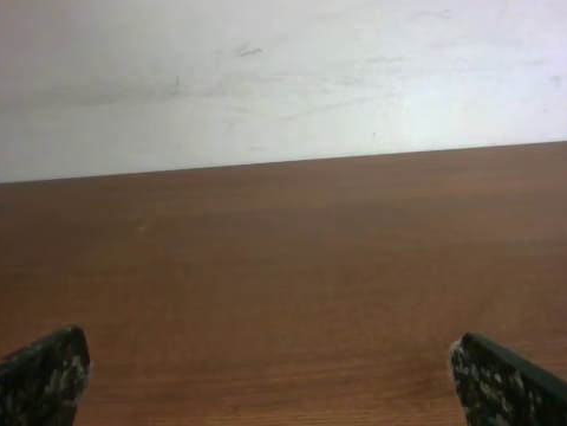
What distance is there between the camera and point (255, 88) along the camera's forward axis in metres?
0.57

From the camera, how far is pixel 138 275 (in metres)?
0.40

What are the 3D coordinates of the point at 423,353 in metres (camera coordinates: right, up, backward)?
(0.106, -0.106, -0.289)

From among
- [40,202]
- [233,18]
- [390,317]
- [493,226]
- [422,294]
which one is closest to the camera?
[390,317]

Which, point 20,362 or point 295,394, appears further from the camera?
point 295,394

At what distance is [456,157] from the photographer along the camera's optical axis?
587 mm

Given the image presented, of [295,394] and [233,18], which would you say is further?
[233,18]

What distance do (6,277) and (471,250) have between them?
49.6cm

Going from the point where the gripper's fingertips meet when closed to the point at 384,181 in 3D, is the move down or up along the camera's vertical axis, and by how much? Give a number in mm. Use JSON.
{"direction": "up", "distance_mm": 78}

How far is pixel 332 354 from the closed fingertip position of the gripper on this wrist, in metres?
0.22

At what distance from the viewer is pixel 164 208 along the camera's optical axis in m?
0.52

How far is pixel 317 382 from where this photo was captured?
0.28 meters

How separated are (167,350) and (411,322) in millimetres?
201

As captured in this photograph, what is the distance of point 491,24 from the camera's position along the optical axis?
53.2 centimetres

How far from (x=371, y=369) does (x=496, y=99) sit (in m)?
0.49

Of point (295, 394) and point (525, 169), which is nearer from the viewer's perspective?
point (295, 394)

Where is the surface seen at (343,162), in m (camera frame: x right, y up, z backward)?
(0.094, 0.079, -0.605)

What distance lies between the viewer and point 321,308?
338 mm

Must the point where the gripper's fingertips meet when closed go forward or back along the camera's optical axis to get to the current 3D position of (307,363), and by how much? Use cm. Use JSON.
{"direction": "forward", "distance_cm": 19.4}

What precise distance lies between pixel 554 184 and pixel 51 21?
713mm

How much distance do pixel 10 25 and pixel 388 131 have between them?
1.858 ft

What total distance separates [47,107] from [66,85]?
4.9 centimetres

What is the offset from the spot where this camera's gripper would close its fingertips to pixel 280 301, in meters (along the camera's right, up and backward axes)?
(-0.001, -0.046, -0.255)

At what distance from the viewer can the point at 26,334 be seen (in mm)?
336

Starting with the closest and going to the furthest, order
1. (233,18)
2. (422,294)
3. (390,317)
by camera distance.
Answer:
(390,317)
(422,294)
(233,18)

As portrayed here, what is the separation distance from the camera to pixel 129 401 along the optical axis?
0.892 ft

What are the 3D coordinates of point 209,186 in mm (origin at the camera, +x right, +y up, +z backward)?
(-110, 39, -569)
